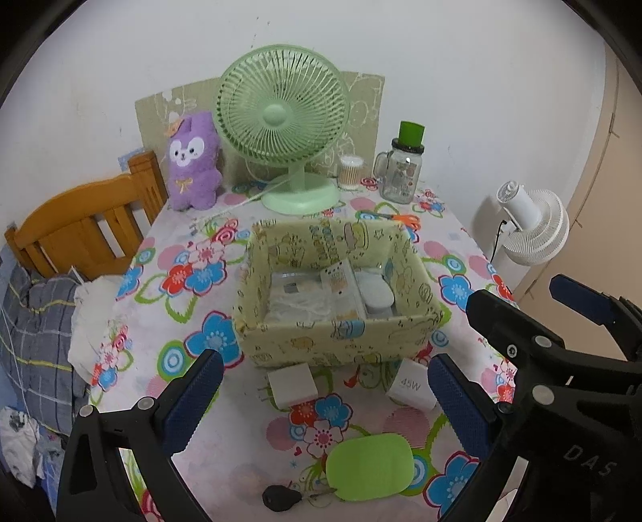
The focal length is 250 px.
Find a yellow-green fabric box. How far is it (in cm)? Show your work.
Pixel: (301, 245)
Edge pixels: (336, 219), (338, 365)
Span in pixels = √((338 − 336)² + (365 − 219)²) = 146 px
Actual span ≈ 17.6 cm
Distance from the camera = focal length × actual span / span in pixels = 250 × 17.6 / 146 = 30.1 cm
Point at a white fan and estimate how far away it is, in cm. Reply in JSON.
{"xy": [529, 205], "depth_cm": 52.5}
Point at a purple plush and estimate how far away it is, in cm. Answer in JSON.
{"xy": [192, 151], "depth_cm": 41.2}
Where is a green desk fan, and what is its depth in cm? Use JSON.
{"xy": [281, 107], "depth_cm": 28.1}
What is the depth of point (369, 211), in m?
0.498
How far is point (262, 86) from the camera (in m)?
0.256
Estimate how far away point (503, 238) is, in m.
0.647
